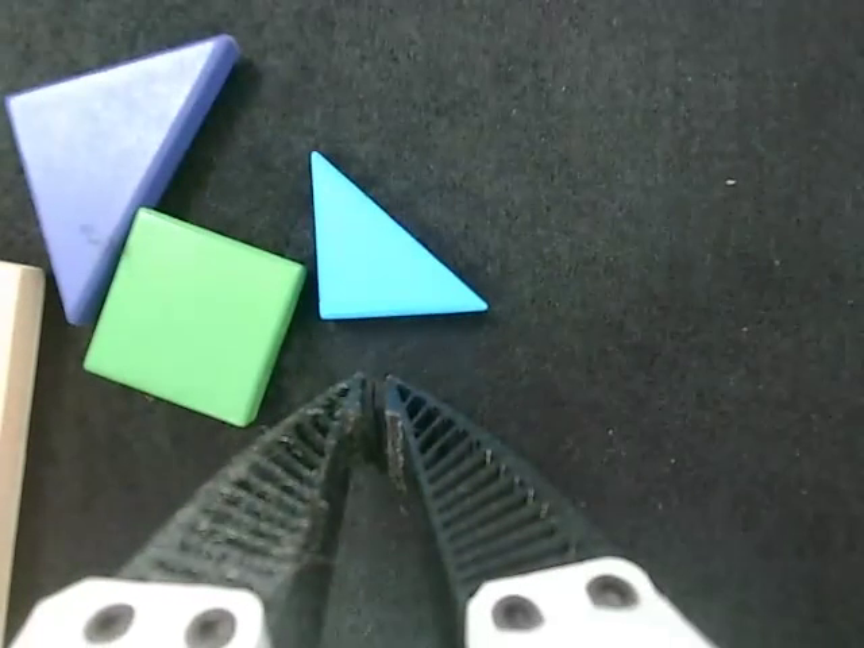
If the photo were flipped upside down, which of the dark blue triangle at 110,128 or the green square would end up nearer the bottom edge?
The dark blue triangle.
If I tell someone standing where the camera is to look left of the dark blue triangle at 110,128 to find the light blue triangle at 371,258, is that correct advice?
No.
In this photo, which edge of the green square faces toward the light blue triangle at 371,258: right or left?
Right.
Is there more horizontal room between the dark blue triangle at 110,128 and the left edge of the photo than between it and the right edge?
No.
